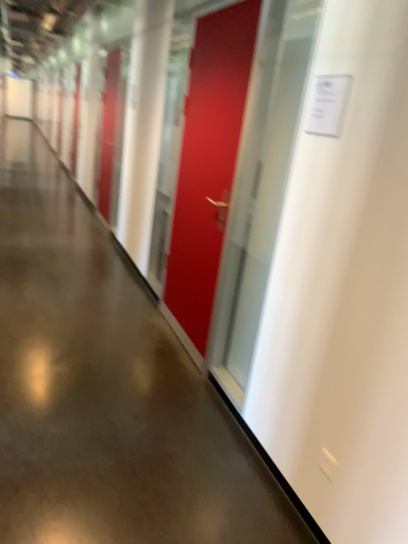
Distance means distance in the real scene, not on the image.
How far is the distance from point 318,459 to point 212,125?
1.80m

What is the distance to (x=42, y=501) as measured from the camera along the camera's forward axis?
1771 mm

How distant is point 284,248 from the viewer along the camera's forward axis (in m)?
1.93

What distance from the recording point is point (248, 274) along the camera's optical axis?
2.52 metres

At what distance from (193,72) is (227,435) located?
2.09 m

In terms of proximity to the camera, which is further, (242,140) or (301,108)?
(242,140)

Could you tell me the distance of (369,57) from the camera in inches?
60.2

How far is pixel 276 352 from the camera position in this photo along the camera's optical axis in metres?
1.99

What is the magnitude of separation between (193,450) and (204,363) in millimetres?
775

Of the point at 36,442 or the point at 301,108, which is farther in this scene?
the point at 36,442

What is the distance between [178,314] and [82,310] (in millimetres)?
831

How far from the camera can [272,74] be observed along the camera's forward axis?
2236mm

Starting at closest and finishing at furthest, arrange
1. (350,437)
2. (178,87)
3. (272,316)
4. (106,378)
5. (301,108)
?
(350,437) → (301,108) → (272,316) → (106,378) → (178,87)

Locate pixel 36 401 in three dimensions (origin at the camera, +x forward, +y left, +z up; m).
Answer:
(2.32, 0.85, -0.69)

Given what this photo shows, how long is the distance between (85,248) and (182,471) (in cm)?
325

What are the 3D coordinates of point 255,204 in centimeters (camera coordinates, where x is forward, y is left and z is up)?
(248, -28, 34)

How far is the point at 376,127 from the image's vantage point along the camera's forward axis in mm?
1516

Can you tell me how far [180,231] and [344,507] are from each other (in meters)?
1.80

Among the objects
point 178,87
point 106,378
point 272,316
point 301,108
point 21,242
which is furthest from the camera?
point 21,242

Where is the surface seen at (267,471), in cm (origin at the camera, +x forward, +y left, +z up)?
(210, -30, -95)

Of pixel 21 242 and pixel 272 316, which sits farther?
pixel 21 242

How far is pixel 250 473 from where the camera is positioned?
2074 millimetres

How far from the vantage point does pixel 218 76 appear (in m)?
2.53
